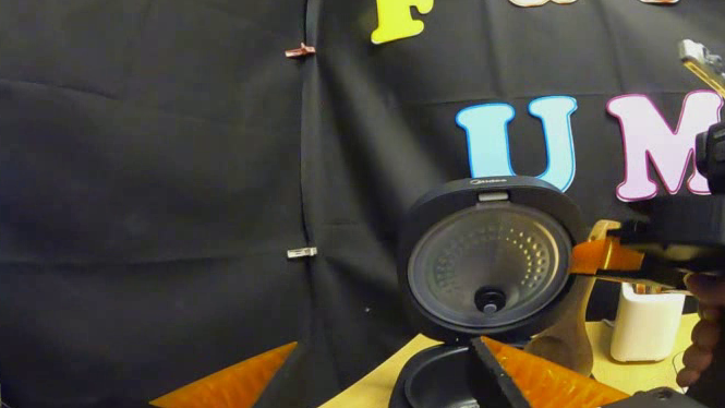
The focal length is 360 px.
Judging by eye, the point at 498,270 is 0.42 m from the camera.
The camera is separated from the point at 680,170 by 0.61 m.
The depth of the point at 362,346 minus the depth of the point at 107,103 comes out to 0.48 m.
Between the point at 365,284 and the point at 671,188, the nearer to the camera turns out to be the point at 671,188.
